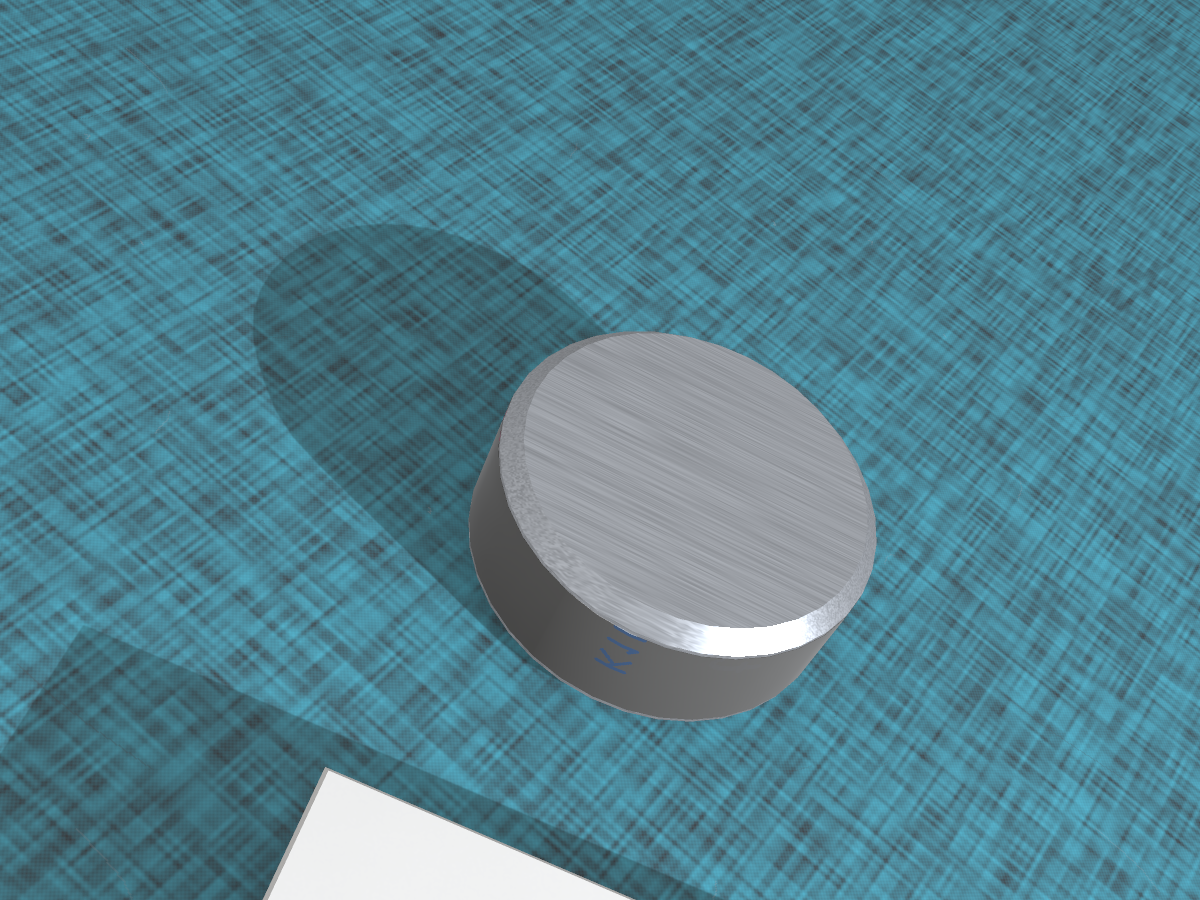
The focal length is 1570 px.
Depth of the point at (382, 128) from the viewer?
0.420 metres.
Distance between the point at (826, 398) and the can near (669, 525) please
0.104 metres.
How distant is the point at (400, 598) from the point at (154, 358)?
0.079 metres.
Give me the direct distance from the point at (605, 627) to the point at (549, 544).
0.020 metres.
